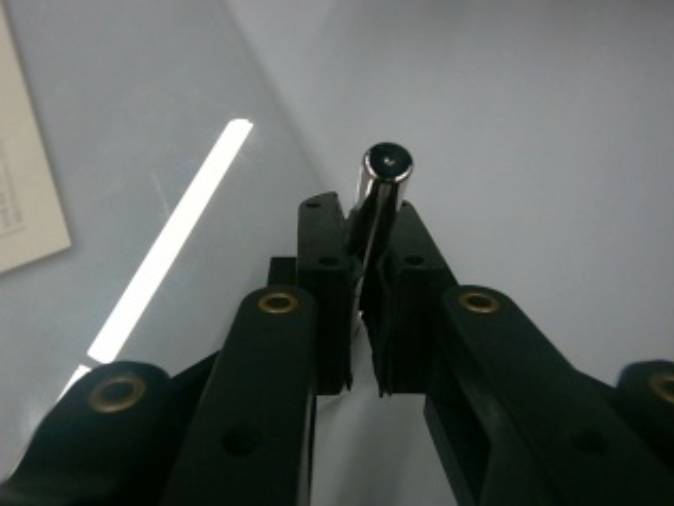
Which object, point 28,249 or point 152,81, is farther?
point 152,81

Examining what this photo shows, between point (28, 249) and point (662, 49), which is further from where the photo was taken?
point (662, 49)

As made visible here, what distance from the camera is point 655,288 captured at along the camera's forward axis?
0.13 m

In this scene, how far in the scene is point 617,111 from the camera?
6.26 inches

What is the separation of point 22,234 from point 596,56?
197mm

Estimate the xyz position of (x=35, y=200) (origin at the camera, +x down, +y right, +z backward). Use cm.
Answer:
(-1.5, -8.5, -12.7)

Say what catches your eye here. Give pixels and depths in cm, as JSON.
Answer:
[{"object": "shiny metal post", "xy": [379, 200], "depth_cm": 8.4}]

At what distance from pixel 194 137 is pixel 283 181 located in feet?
0.10

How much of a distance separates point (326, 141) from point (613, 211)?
0.09 m

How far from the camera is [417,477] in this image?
0.350 ft

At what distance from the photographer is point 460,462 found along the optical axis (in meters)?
0.07

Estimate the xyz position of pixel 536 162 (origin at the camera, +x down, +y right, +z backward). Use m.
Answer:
(-0.028, 0.063, -0.147)

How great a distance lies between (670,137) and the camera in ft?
0.51

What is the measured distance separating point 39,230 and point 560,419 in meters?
0.13

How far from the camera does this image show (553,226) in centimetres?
13.8

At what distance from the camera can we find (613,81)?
165 mm

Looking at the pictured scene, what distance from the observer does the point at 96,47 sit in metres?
0.15

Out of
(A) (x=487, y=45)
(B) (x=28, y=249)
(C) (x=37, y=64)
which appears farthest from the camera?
(A) (x=487, y=45)
